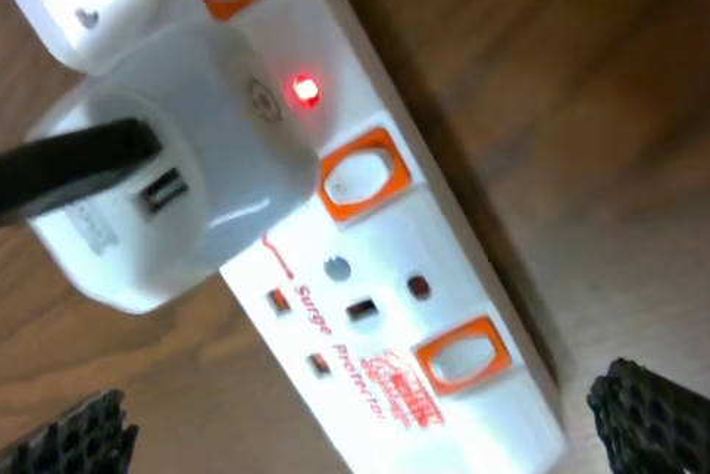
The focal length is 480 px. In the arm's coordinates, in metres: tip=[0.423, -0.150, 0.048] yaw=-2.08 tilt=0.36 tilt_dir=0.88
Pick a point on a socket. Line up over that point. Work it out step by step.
Socket: at (377, 274)
Spot straight below the gripper: (393, 322)
Gap right in the picture ≈ -0.005 m
Gap up in the picture ≈ 0.013 m
Picture right, in the arm's axes = (cos(yaw), sin(yaw)) = (cos(-2.08), sin(-2.08)) = (-0.487, -0.873)
Picture up, in the arm's axes = (-sin(yaw), cos(yaw)) = (0.873, -0.487)
Move = gap right × picture right + gap up × picture up = -0.005 × (-0.487, -0.873) + 0.013 × (0.873, -0.487) = (0.014, -0.002) m
New position = tip + move = (0.423, -0.150) + (0.014, -0.002) = (0.437, -0.152) m
Distance to move = √(0.014² + (-0.002)²) = 0.014 m
Lined up to begin with (within 0.02 m)? 0.014 < 0.02, so yes
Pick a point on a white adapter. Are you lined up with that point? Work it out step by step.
White adapter: at (163, 186)
Spot straight below the gripper: (393, 322)
Gap right in the picture ≈ -0.038 m
Gap up in the picture ≈ 0.043 m
Picture right, in the arm's axes = (cos(yaw), sin(yaw)) = (cos(-2.08), sin(-2.08)) = (-0.487, -0.873)
Picture up, in the arm's axes = (-sin(yaw), cos(yaw)) = (0.873, -0.487)
Move = gap right × picture right + gap up × picture up = -0.038 × (-0.487, -0.873) + 0.043 × (0.873, -0.487) = (0.056, 0.012) m
New position = tip + move = (0.423, -0.150) + (0.056, 0.012) = (0.479, -0.138) m
Distance to move = √(0.056² + 0.012²) = 0.057 m
Lined up (within 0.02 m)? 0.057 ≥ 0.02, so no
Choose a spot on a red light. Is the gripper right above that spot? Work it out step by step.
Red light: at (305, 89)
Spot straight below the gripper: (393, 322)
Gap right in the picture ≈ -0.023 m
Gap up in the picture ≈ 0.059 m
Picture right, in the arm's axes = (cos(yaw), sin(yaw)) = (cos(-2.08), sin(-2.08)) = (-0.487, -0.873)
Picture up, in the arm's axes = (-sin(yaw), cos(yaw)) = (0.873, -0.487)
Move = gap right × picture right + gap up × picture up = -0.023 × (-0.487, -0.873) + 0.059 × (0.873, -0.487) = (0.063, -0.009) m
New position = tip + move = (0.423, -0.150) + (0.063, -0.009) = (0.486, -0.159) m
Distance to move = √(0.063² + (-0.009)²) = 0.064 m
Lined up (within 0.02 m)? 0.064 ≥ 0.02, so no
